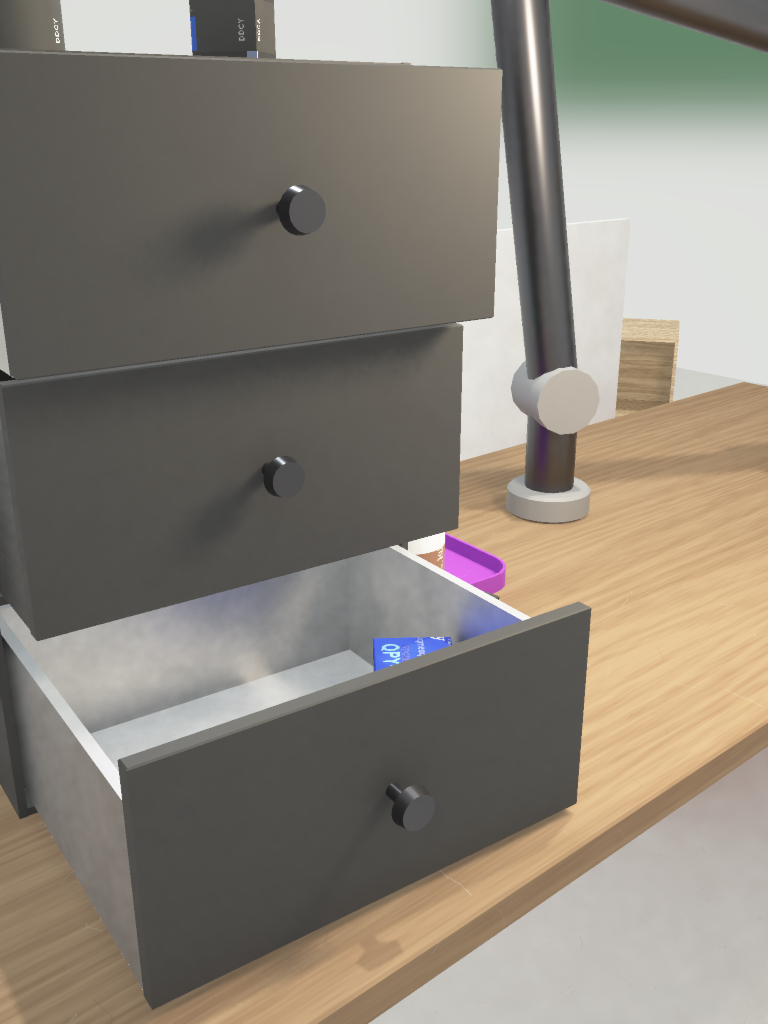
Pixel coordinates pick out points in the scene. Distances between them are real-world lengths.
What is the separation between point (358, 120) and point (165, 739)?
49.4 cm

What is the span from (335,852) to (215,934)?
0.083m

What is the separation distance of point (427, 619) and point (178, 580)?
0.247 metres

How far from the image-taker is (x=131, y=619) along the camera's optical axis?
82.1cm

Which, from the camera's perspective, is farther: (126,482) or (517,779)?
(517,779)

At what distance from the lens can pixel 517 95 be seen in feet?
3.676

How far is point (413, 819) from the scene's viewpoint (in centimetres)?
60.6

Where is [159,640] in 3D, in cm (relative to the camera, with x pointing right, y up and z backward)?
(-18.5, -10.6, -84.1)

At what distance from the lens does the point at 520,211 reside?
1.175 meters

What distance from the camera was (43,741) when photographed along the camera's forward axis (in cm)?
67.4

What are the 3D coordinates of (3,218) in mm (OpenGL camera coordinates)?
(-190, 147, -511)

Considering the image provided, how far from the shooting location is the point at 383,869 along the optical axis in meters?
0.646

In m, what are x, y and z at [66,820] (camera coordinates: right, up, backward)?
(-0.207, -0.201, -0.665)

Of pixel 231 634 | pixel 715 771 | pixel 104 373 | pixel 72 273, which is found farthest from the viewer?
pixel 231 634

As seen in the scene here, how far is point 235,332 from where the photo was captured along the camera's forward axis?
601 mm

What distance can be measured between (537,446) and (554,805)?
62.8 cm

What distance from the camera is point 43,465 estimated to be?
59.3 cm

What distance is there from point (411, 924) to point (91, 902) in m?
0.205

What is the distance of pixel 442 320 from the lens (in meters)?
0.686

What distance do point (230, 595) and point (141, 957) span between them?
34.9 cm

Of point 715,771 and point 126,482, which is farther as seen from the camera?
point 715,771

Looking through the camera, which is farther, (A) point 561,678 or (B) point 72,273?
(A) point 561,678

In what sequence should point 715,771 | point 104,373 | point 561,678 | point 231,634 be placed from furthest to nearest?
point 231,634 → point 715,771 → point 561,678 → point 104,373
